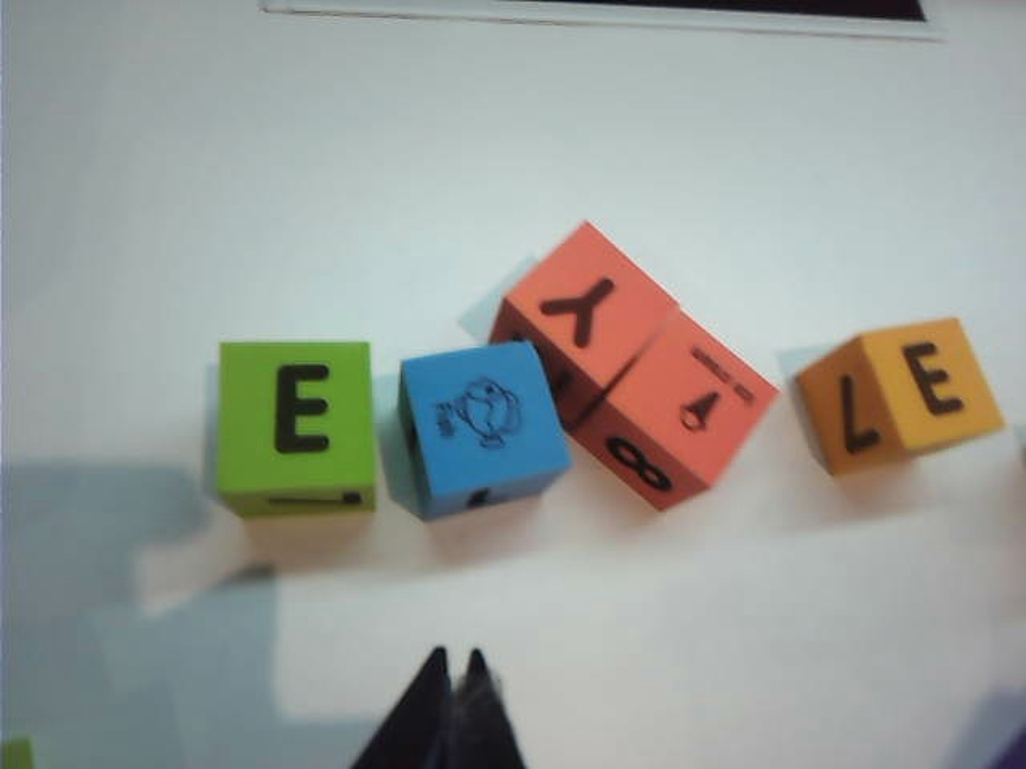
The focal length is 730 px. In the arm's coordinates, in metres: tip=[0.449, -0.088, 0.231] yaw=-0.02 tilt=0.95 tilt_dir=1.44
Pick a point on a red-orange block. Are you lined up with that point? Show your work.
Red-orange block: pixel (675, 420)
Going straight down, the gripper lands at: (416, 709)
Error right in the picture ≈ 0.085 m
Error up in the picture ≈ 0.098 m
Picture right, in the arm's axes = (cos(yaw), sin(yaw)) = (cos(-0.02), sin(-0.02)) = (1.000, -0.020)
Picture up, in the arm's axes = (-sin(yaw), cos(yaw)) = (0.020, 1.000)
Move = error right * picture right + error up * picture up = 0.085 * (1.000, -0.020) + 0.098 * (0.020, 1.000) = (0.087, 0.096) m
New position = tip + move = (0.449, -0.088) + (0.087, 0.096) = (0.536, 0.008) m
Length of the move = sqrt(0.087^2 + 0.096^2) = 0.130 m
Lined up (within 0.02 m)? 0.130 >= 0.02, so no
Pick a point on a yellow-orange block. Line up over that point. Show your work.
Yellow-orange block: pixel (903, 391)
Going straight down, the gripper lands at: (416, 709)
Error right in the picture ≈ 0.182 m
Error up in the picture ≈ 0.120 m
Picture right, in the arm's axes = (cos(yaw), sin(yaw)) = (cos(-0.02), sin(-0.02)) = (1.000, -0.020)
Picture up, in the arm's axes = (-sin(yaw), cos(yaw)) = (0.020, 1.000)
Move = error right * picture right + error up * picture up = 0.182 * (1.000, -0.020) + 0.120 * (0.020, 1.000) = (0.184, 0.116) m
New position = tip + move = (0.449, -0.088) + (0.184, 0.116) = (0.633, 0.028) m
Length of the move = sqrt(0.184^2 + 0.116^2) = 0.218 m
Lined up before moving (within 0.02 m)? 0.218 >= 0.02, so no
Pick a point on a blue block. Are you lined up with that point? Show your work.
Blue block: pixel (486, 441)
Going straight down, the gripper lands at: (416, 709)
Error right in the picture ≈ 0.015 m
Error up in the picture ≈ 0.083 m
Picture right, in the arm's axes = (cos(yaw), sin(yaw)) = (cos(-0.02), sin(-0.02)) = (1.000, -0.020)
Picture up, in the arm's axes = (-sin(yaw), cos(yaw)) = (0.020, 1.000)
Move = error right * picture right + error up * picture up = 0.015 * (1.000, -0.020) + 0.083 * (0.020, 1.000) = (0.017, 0.083) m
New position = tip + move = (0.449, -0.088) + (0.017, 0.083) = (0.466, -0.005) m
Length of the move = sqrt(0.017^2 + 0.083^2) = 0.085 m
Lined up (within 0.02 m)? 0.085 >= 0.02, so no
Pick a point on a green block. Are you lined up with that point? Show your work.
Green block: pixel (297, 417)
Going straight down, the gripper lands at: (416, 709)
Error right in the picture ≈ -0.049 m
Error up in the picture ≈ 0.086 m
Picture right, in the arm's axes = (cos(yaw), sin(yaw)) = (cos(-0.02), sin(-0.02)) = (1.000, -0.020)
Picture up, in the arm's axes = (-sin(yaw), cos(yaw)) = (0.020, 1.000)
Move = error right * picture right + error up * picture up = -0.049 * (1.000, -0.020) + 0.086 * (0.020, 1.000) = (-0.047, 0.087) m
New position = tip + move = (0.449, -0.088) + (-0.047, 0.087) = (0.402, -0.001) m
Length of the move = sqrt((-0.047)^2 + 0.087^2) = 0.099 m
Lined up (within 0.02 m)? 0.099 >= 0.02, so no
